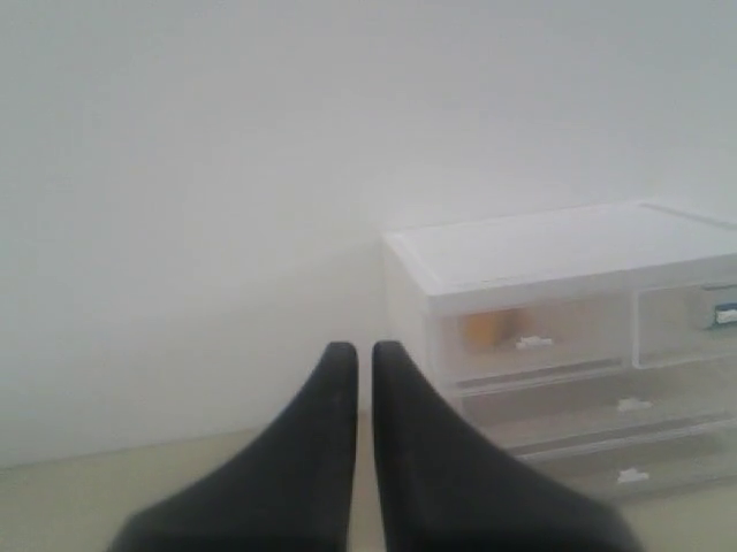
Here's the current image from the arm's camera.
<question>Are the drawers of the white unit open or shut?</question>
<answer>The drawers all appear to be shut.</answer>
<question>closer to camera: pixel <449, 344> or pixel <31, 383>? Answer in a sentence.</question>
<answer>Of pixel <449, 344> and pixel <31, 383>, the shallower in depth is pixel <449, 344>.</answer>
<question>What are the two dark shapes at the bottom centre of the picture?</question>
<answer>The gripper's fingers</answer>
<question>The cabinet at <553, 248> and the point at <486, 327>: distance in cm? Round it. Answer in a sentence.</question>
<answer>The direct distance between the cabinet at <553, 248> and the point at <486, 327> works out to 13 cm.</answer>
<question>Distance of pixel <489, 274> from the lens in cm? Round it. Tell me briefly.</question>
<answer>The z-distance from the camera to pixel <489, 274> is 50 cm.</answer>
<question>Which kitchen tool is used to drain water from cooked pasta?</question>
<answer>A colander</answer>
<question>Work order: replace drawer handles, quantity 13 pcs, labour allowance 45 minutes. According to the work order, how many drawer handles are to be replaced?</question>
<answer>13 pcs</answer>
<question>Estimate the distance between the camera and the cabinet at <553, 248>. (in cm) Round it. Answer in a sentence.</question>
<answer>From the lens, the cabinet at <553, 248> is about 57 cm away.</answer>
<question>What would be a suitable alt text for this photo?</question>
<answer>A robot gripper points toward a white drawer unit with see-through fronts, set against a plain wall.</answer>
